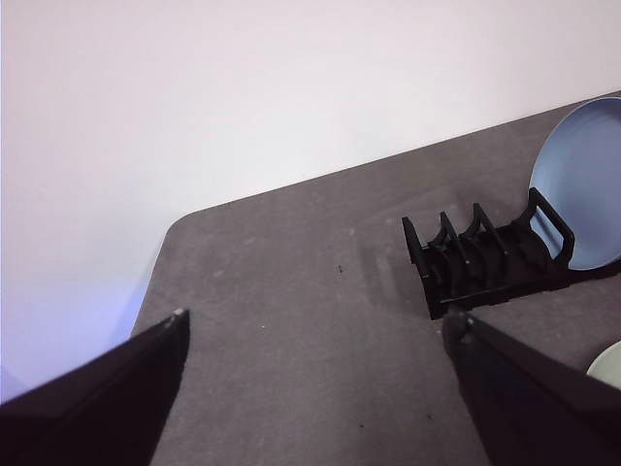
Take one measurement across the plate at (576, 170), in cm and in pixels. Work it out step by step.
True span ≈ 20.0 cm
Edge pixels: (575, 110), (575, 269)
Span in pixels = 269 - 110 = 159 px
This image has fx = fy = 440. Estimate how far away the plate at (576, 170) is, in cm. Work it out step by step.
Depth = focal length · true span / span in pixels = 440 · 20.0 / 159 = 55.3 cm
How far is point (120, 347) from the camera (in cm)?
10.6
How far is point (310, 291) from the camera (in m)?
0.66
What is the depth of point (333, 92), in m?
0.80
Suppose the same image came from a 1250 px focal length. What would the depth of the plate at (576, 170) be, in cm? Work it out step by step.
Depth = focal length · true span / span in pixels = 1250 · 20.0 / 159 = 157.2 cm
